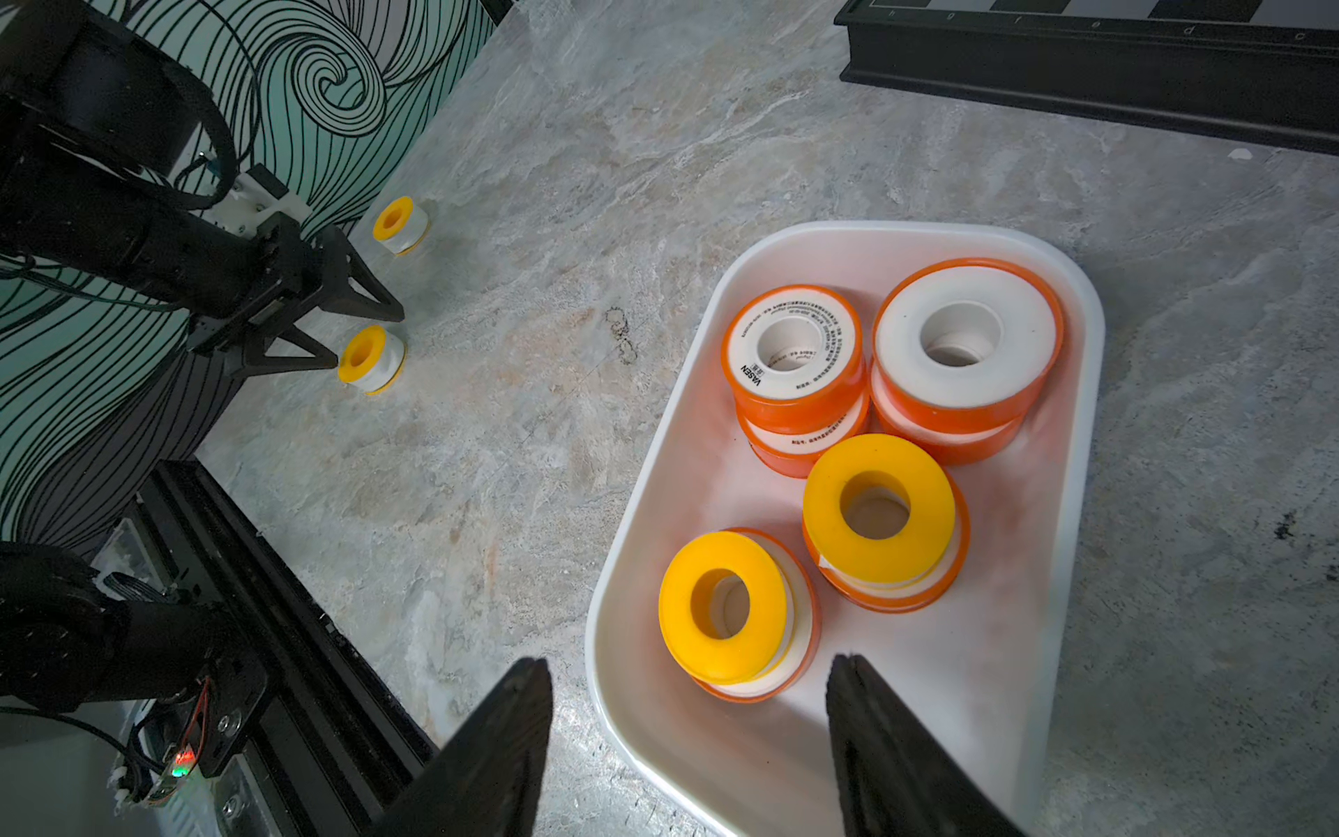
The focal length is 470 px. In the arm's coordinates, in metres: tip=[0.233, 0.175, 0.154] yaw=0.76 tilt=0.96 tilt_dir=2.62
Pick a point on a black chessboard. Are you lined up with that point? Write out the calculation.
Black chessboard: at (1224, 68)
Spot straight below the gripper: (789, 666)
Error right in the picture ≈ 0.233 m
Error up in the picture ≈ 0.249 m
Picture right, in the arm's axes = (cos(yaw), sin(yaw)) = (cos(0.76), sin(0.76)) = (0.725, 0.689)
Picture up, in the arm's axes = (-sin(yaw), cos(yaw)) = (-0.689, 0.725)
Move = error right × picture right + error up × picture up = 0.233 × (0.725, 0.689) + 0.249 × (-0.689, 0.725) = (-0.003, 0.341) m
New position = tip + move = (0.233, 0.175) + (-0.003, 0.341) = (0.230, 0.516) m
Length of the move = √((-0.003)² + 0.341²) = 0.341 m
Lined up (within 0.02 m)? 0.341 ≥ 0.02, so no
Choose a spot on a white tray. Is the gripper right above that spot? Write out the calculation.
White tray: at (969, 655)
Spot straight below the gripper: (789, 666)
Error right in the picture ≈ 0.071 m
Error up in the picture ≈ 0.005 m
Picture right, in the arm's axes = (cos(yaw), sin(yaw)) = (cos(0.76), sin(0.76)) = (0.725, 0.689)
Picture up, in the arm's axes = (-sin(yaw), cos(yaw)) = (-0.689, 0.725)
Move = error right × picture right + error up × picture up = 0.071 × (0.725, 0.689) + 0.005 × (-0.689, 0.725) = (0.048, 0.053) m
New position = tip + move = (0.233, 0.175) + (0.048, 0.053) = (0.281, 0.228) m
Length of the move = √(0.048² + 0.053²) = 0.072 m
Lined up (within 0.02 m)? 0.072 ≥ 0.02, so no
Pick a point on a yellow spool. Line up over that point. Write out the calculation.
Yellow spool: at (867, 463)
Spot straight below the gripper: (789, 666)
Error right in the picture ≈ 0.042 m
Error up in the picture ≈ 0.073 m
Picture right, in the arm's axes = (cos(yaw), sin(yaw)) = (cos(0.76), sin(0.76)) = (0.725, 0.689)
Picture up, in the arm's axes = (-sin(yaw), cos(yaw)) = (-0.689, 0.725)
Move = error right × picture right + error up × picture up = 0.042 × (0.725, 0.689) + 0.073 × (-0.689, 0.725) = (-0.020, 0.082) m
New position = tip + move = (0.233, 0.175) + (-0.020, 0.082) = (0.213, 0.257) m
Length of the move = √((-0.020)² + 0.082²) = 0.084 m
Lined up before the move (within 0.02 m)? 0.084 ≥ 0.02, so no
